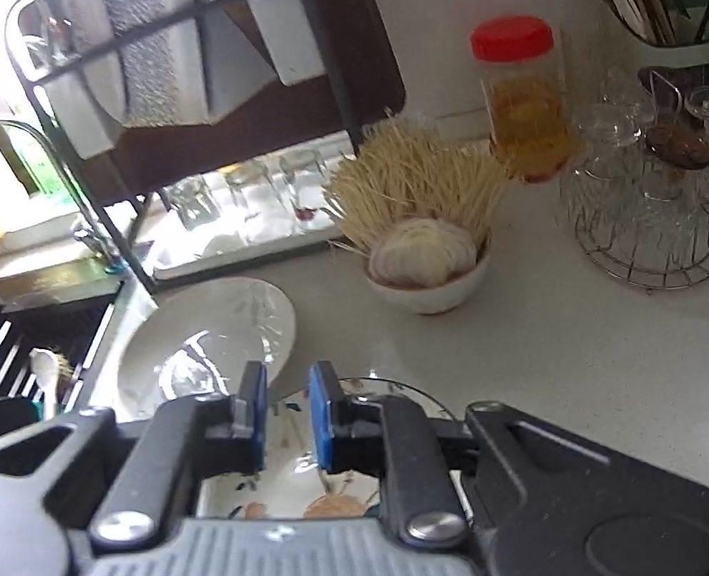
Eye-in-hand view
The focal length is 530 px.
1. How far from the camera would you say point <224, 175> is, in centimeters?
about 58.9 cm
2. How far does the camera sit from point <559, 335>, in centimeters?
about 42.4 cm
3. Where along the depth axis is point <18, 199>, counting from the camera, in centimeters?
about 81.1 cm
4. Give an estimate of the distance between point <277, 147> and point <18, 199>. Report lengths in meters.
about 0.584 m
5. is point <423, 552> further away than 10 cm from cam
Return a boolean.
false
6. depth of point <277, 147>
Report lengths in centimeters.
about 54.9 cm
